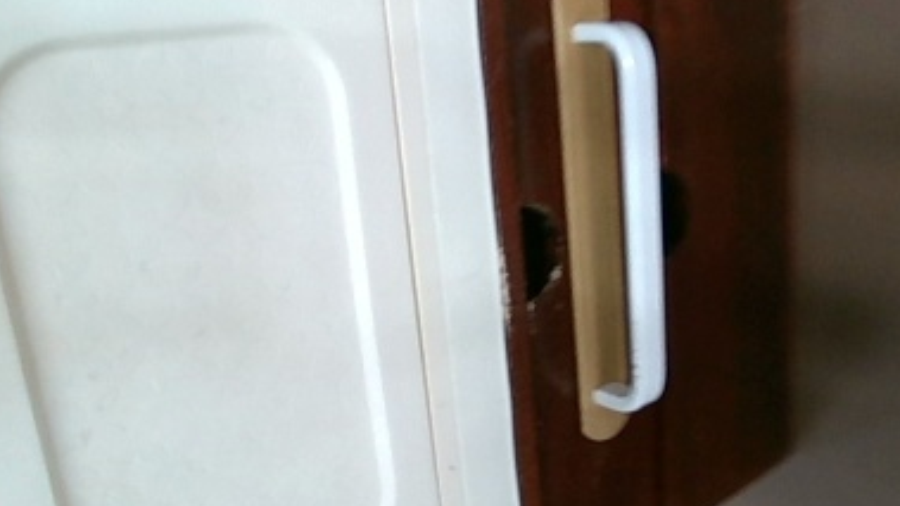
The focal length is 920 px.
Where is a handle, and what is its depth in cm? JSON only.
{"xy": [630, 46], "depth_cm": 36.5}
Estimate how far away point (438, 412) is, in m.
0.373
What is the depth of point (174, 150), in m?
0.282
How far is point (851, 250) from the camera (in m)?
0.477
